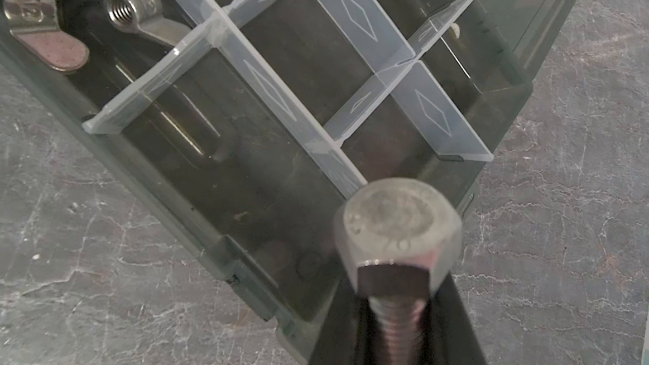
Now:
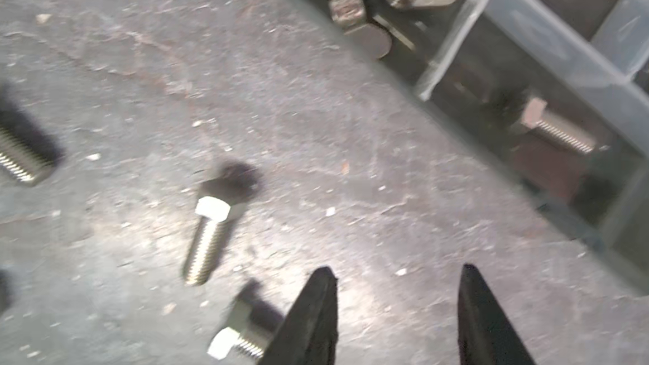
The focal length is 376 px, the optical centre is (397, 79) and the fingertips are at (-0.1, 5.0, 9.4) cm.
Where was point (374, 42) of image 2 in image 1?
[57, 54]
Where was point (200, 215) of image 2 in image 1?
out of view
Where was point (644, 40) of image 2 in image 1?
[360, 112]
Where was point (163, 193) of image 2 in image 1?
out of view
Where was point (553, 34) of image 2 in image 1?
[280, 92]
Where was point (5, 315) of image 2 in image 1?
out of view
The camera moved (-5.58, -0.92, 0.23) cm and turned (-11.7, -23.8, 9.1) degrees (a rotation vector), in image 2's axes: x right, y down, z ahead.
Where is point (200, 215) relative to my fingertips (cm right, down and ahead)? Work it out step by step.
Same point in image 1: out of view, so can't triangulate
Estimated depth ≈ 21.2 cm
Right of the camera ≈ -11.1 cm
Down from the camera ≈ 7.2 cm
Offset = (right, down, depth) - fingertips = (-11.1, 7.2, 21.2) - (-0.1, 5.0, 9.4) = (-11.0, 2.2, 11.8) cm
Would closing now pinch that exact spot? no
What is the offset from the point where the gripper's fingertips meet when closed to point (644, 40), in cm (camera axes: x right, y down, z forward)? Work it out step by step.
Same point in image 1: (360, 112)
Lens distortion: small
Without the rotation = (360, 112) rotated by (11.7, 23.8, -9.1) degrees = (520, 26)
Shift in x = 520 - 644 = -124 px
Pixels from centre = 520 - 397 = 123 px
Depth = (focal length * move right - pixels from centre * move ahead) / shift = (376 * (-5.58) - 123 * 0.23) / (-124) = (-2098.08 - 28.29) / (-124) = -2126.37 / (-124) = 17.1 cm
Right of the camera = (x - centre x) * depth / focal length = (644 - 397) * 17.1 / 376 = 11.2 cm
Down from the camera = (y - centre y) * depth / focal length = (40 - 79) * 17.1 / 376 = -1.8 cm
Offset = (right, down, depth) - fingertips = (11.2, -1.8, 17.1) - (-0.1, 5.0, 9.4) = (11.3, -6.8, 7.7) cm
Would closing now pinch that exact spot? no
